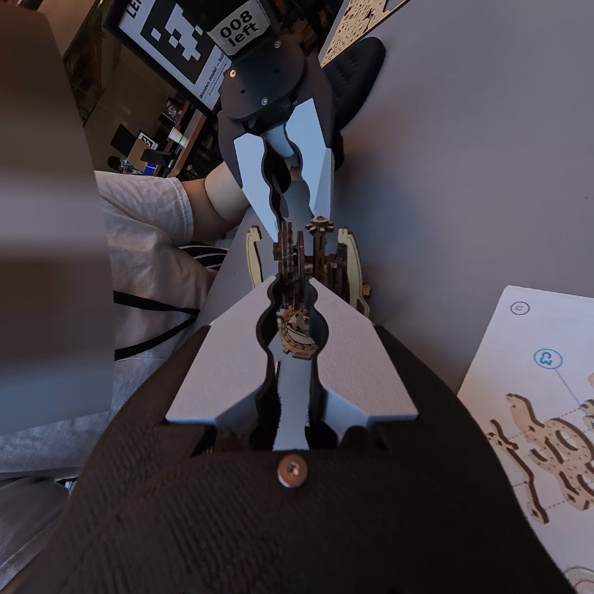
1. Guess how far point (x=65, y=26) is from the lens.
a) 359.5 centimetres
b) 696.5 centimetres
a
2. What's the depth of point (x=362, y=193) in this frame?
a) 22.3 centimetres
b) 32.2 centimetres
a
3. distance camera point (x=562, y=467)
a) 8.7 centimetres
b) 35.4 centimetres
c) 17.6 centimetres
a
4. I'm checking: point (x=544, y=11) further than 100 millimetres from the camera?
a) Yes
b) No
a
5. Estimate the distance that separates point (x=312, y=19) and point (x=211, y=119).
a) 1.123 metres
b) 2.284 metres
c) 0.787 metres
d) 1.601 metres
b
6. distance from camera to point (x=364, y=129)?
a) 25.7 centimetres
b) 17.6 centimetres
a
